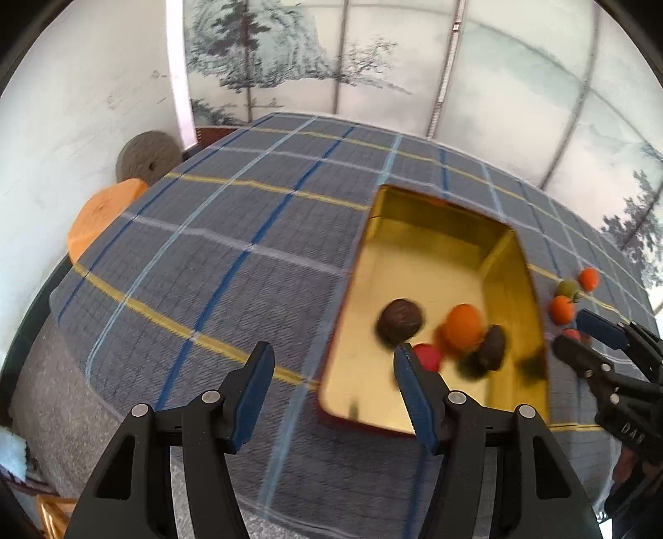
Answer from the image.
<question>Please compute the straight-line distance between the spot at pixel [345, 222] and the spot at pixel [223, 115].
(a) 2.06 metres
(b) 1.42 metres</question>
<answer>b</answer>
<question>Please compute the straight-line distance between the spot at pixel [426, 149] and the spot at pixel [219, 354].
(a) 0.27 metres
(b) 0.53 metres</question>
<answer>b</answer>
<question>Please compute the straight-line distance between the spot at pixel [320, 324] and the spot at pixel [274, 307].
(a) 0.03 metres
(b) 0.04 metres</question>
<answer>b</answer>
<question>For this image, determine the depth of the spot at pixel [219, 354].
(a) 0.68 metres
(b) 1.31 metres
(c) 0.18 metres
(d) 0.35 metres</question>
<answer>c</answer>
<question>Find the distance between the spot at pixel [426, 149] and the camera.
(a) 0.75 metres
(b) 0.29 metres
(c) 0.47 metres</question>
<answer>c</answer>
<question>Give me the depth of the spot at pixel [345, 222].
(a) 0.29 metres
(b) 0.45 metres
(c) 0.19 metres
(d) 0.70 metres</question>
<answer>a</answer>
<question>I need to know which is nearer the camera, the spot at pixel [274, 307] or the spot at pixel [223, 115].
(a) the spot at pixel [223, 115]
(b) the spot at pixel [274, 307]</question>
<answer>b</answer>
